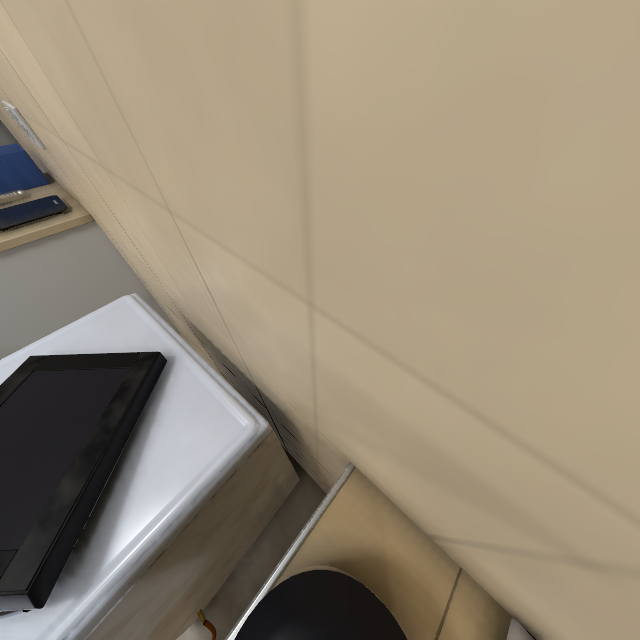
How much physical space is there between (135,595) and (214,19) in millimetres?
630

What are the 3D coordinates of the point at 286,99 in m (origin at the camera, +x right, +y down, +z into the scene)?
(-0.012, -0.081, 0.087)

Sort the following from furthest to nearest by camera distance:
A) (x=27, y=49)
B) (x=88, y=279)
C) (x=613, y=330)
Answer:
(x=88, y=279), (x=27, y=49), (x=613, y=330)

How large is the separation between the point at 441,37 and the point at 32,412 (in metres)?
0.647

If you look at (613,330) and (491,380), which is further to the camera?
(491,380)

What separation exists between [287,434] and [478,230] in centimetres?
77.9

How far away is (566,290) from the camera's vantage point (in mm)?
64

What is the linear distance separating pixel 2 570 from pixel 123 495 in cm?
11.1

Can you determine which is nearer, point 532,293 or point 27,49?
point 532,293

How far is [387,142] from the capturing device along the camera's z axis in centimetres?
7.2

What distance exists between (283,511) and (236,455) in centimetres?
86.4

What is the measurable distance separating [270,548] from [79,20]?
1.366 m

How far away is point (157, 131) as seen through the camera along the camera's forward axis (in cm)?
16.6

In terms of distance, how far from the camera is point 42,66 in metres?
0.255

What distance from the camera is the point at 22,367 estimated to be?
45.5cm

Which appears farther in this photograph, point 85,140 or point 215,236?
point 85,140

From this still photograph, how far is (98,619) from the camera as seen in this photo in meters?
0.304

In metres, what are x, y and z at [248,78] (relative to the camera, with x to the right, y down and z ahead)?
(-0.028, -0.094, 0.092)

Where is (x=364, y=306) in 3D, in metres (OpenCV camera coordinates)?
(0.023, -0.007, 0.125)

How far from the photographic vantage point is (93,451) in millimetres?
350

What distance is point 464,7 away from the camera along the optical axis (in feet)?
0.159

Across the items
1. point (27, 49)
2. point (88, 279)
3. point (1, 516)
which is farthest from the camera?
point (88, 279)

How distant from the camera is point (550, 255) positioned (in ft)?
0.203
